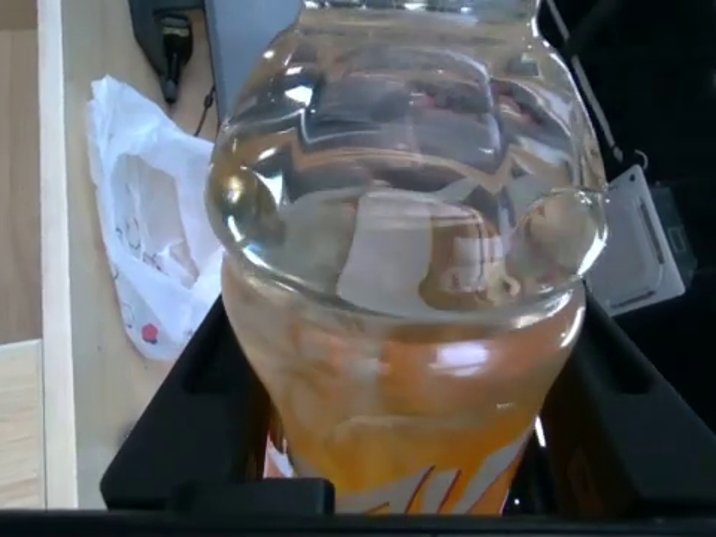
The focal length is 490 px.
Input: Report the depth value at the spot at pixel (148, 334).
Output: 474 millimetres
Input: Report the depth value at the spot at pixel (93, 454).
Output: 337 millimetres
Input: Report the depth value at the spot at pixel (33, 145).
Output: 873 millimetres
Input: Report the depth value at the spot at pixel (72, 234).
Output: 366 millimetres
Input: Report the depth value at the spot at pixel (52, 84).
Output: 398 millimetres
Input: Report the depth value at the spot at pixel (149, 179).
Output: 620 millimetres
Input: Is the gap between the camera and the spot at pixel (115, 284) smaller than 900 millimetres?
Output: yep
